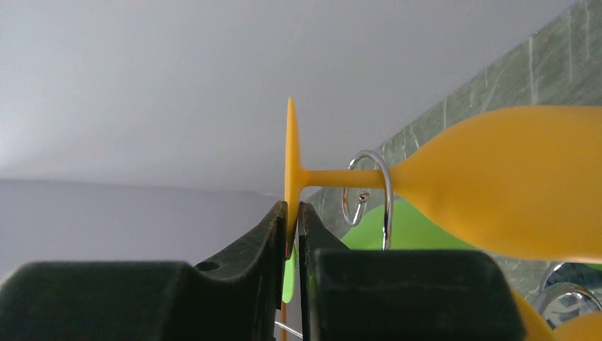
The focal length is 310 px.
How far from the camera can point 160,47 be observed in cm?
41.4

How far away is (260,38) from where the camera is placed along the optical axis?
1.329ft

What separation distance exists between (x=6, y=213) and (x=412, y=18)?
98.8 centimetres

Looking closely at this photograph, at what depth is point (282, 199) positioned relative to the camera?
3.461 feet

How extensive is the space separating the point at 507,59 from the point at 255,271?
0.511 meters

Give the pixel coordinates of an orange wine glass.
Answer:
(511, 192)

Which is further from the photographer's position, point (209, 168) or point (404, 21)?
point (209, 168)

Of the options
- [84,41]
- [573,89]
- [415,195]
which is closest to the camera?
[415,195]

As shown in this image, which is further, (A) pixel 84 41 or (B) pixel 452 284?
(A) pixel 84 41

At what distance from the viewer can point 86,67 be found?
0.442m

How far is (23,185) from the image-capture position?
77.9 centimetres

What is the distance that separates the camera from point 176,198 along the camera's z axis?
0.918m

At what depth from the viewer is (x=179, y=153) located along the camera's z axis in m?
0.717

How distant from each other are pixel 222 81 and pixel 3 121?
1.398ft

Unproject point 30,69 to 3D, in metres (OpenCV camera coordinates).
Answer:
(-0.398, -0.143, 0.440)

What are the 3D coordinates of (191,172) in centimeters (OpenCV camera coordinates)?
(-31.0, 1.1, 82.7)

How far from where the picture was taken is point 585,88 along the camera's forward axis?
35.0cm

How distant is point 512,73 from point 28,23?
63.2 cm
